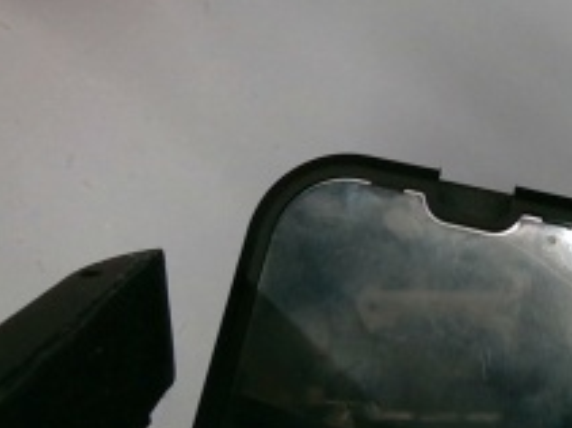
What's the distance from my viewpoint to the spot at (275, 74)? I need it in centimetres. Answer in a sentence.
In this image, the depth of the spot at (275, 74) is roughly 21.0 centimetres.

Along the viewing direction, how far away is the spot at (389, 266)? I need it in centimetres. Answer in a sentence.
Along the camera's viewing axis, the spot at (389, 266) is 9.4 centimetres out.

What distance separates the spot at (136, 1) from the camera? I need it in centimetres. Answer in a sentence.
The z-distance from the camera to the spot at (136, 1) is 22.5 centimetres.

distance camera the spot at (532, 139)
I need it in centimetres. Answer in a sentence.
In camera coordinates, the spot at (532, 139) has a depth of 18.6 centimetres.

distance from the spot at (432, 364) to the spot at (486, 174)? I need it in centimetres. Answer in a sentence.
The distance separating the spot at (432, 364) and the spot at (486, 174) is roughly 11.3 centimetres.

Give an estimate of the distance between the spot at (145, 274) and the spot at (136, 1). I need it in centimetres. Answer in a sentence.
The 3D distance between the spot at (145, 274) and the spot at (136, 1) comes to 16.3 centimetres.

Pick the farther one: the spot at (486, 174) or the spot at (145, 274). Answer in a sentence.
Of the spot at (486, 174) and the spot at (145, 274), the one farther from the camera is the spot at (486, 174).

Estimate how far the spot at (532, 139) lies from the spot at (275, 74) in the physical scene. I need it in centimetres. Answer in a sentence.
The spot at (275, 74) and the spot at (532, 139) sit about 9.1 centimetres from each other.

